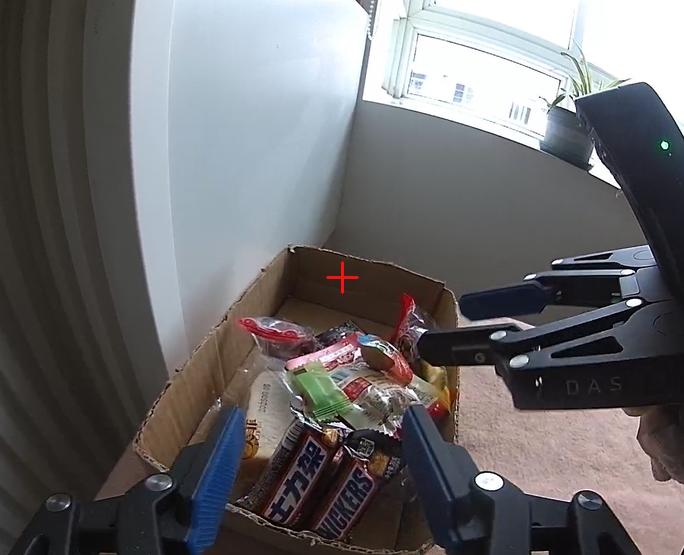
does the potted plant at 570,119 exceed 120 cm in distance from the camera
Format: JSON {"estimate": false}
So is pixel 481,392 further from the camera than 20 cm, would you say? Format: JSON {"estimate": true}
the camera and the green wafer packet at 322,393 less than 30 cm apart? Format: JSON {"estimate": true}
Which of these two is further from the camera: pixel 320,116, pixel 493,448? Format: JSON {"estimate": "pixel 320,116"}
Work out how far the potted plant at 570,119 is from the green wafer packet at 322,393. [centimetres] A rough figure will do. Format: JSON {"estimate_cm": 79}
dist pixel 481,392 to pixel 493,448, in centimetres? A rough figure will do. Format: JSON {"estimate_cm": 6}
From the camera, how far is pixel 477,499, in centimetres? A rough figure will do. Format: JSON {"estimate_cm": 7}
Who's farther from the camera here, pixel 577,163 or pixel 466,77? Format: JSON {"estimate": "pixel 466,77"}
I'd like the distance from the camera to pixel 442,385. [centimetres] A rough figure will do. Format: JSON {"estimate_cm": 23}
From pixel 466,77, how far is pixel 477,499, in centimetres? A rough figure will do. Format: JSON {"estimate_cm": 157}
